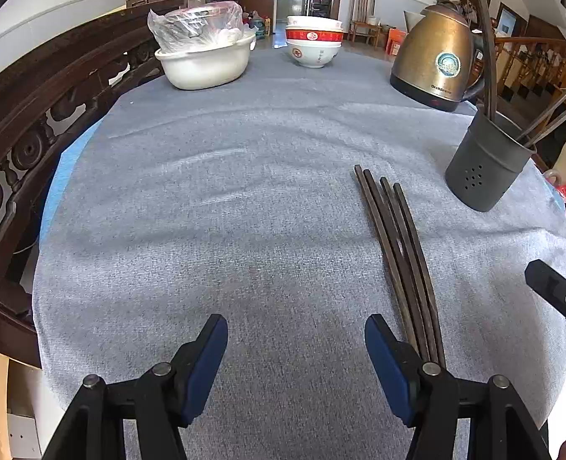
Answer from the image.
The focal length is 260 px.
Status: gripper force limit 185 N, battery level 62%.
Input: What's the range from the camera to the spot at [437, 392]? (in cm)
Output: I'd estimate 5.6 cm.
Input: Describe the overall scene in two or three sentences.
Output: A table covered with a grey cloth has several slim dark sticks lying on it, with a perforated utensil holder and a metallic kettle to the right. White and red-and-white bowls sit toward the back, one with a clear plastic bag on it. Black gripper parts reach in from the bottom and right edges, and a carved dark wooden piece of furniture stands on the left.
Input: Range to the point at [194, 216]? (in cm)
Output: I'd estimate 21.5 cm.
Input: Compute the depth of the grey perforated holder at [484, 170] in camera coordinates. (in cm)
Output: Around 19.7 cm.
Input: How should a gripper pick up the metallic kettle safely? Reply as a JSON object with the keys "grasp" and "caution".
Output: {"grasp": "hold it firmly by the dark handle", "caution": "keep it upright and avoid the metal body, which may be hot"}
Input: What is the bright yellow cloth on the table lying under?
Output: The cloth is grey, not yellow; it's under the sticks, bowls, holder and kettle.
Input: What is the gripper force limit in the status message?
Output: The gripper force limit is 185 N.
